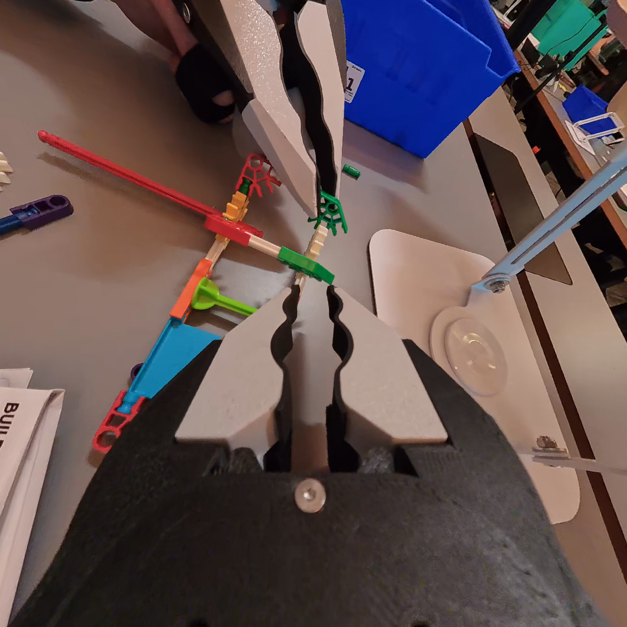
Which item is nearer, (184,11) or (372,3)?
(184,11)

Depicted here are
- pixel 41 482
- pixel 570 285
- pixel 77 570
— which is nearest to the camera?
pixel 77 570

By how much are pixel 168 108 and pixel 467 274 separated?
11.49 inches

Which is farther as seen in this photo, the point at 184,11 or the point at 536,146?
the point at 536,146

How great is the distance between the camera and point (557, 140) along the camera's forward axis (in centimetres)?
156.6

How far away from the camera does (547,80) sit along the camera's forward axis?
1472mm

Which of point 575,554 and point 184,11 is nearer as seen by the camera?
point 184,11

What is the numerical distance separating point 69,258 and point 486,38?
0.43 metres

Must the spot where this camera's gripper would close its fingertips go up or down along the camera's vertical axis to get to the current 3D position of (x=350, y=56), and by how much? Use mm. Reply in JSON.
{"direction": "up", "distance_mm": 216}

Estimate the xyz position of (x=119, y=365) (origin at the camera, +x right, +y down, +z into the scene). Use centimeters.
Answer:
(-9.5, 2.5, 12.8)

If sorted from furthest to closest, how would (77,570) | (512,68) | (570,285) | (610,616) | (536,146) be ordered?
(536,146) → (570,285) → (512,68) → (610,616) → (77,570)

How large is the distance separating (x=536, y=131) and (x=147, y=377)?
2528 mm

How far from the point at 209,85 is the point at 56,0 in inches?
7.76

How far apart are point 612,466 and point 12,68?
0.41 m

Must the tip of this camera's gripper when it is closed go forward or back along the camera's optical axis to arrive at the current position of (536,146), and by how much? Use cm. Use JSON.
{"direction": "forward", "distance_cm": 160.3}

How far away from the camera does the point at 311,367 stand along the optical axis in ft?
0.54

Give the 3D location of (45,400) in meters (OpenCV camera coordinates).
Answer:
(-0.091, 0.030, 0.090)

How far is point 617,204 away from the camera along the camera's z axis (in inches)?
50.37

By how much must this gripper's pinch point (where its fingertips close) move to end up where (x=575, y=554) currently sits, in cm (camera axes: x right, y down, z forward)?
(18.1, 18.2, 3.0)

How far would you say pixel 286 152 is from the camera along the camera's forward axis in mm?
141

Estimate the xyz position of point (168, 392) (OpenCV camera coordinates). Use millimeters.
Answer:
(-41, 22, 74)

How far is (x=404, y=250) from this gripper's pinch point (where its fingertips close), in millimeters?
124

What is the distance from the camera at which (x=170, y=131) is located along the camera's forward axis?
0.19 metres

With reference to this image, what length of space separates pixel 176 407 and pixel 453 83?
338 millimetres

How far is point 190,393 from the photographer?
73mm

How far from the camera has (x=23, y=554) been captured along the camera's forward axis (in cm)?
8.5

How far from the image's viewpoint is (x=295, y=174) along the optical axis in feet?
0.48
